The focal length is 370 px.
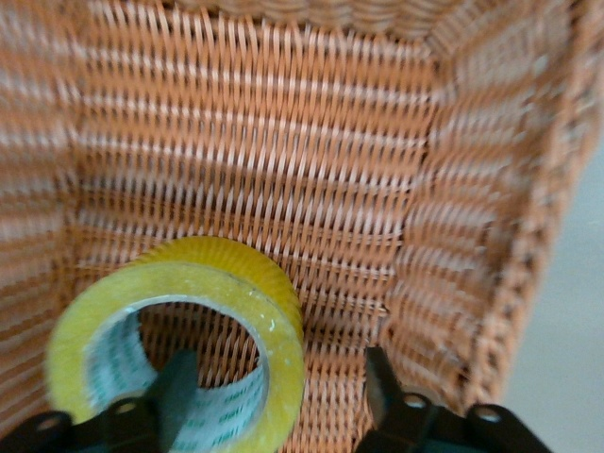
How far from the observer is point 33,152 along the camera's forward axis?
0.552 ft

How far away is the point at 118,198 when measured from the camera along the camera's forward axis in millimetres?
190

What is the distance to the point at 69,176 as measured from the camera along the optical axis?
185mm

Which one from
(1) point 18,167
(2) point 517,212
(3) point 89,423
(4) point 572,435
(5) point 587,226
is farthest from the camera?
(4) point 572,435

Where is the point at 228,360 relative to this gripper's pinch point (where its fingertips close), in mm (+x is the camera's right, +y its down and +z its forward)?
(-33, 18, 50)

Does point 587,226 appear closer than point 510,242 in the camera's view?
No

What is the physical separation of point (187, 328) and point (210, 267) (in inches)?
3.22

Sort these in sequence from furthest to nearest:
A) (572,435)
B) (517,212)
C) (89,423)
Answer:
(572,435) → (517,212) → (89,423)

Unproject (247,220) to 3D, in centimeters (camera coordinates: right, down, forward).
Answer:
(-3.0, -0.4, 19.2)

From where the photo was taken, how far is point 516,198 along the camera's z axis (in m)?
0.13

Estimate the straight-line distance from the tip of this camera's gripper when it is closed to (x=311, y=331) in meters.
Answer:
0.04

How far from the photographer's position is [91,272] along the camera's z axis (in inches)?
7.81

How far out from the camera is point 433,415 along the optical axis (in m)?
0.11

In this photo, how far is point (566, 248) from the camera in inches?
7.70

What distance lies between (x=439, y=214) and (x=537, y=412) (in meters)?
0.15

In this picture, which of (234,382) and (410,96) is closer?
(410,96)

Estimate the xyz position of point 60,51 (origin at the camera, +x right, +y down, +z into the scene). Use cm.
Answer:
(-11.4, -8.2, 16.9)

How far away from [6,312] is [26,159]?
75 millimetres

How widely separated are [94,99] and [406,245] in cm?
17.2

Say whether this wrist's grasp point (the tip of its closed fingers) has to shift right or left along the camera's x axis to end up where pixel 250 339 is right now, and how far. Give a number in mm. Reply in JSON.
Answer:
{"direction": "left", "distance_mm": 20}

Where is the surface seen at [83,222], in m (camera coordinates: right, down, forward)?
(-0.117, -0.003, 0.192)

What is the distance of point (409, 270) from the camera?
0.18 meters

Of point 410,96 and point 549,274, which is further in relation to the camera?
point 549,274

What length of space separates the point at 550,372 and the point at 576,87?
0.17m

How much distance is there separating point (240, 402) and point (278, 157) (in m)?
0.13

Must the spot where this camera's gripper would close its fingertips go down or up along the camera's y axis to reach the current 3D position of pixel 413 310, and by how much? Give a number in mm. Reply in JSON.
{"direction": "up", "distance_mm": 20}

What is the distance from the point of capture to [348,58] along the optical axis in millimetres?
172
